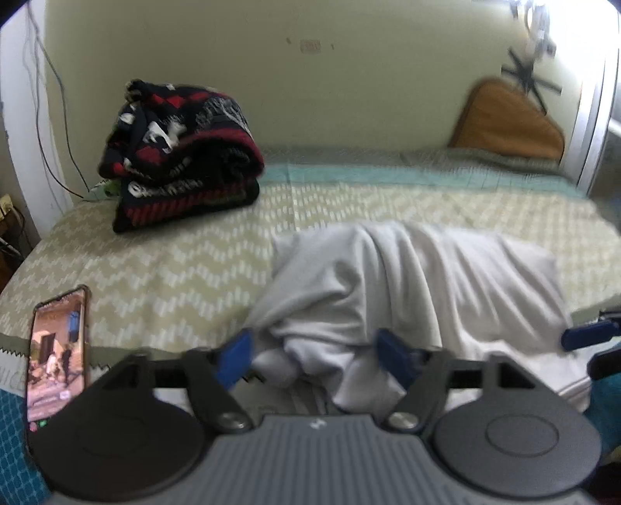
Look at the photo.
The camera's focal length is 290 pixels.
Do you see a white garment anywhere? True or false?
true
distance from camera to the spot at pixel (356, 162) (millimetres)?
roughly 508 millimetres
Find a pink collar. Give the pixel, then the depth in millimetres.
I can't see the pink collar here.
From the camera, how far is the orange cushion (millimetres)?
roughly 505 millimetres
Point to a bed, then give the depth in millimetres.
(162, 264), 261 millimetres
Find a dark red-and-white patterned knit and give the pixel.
(178, 155)
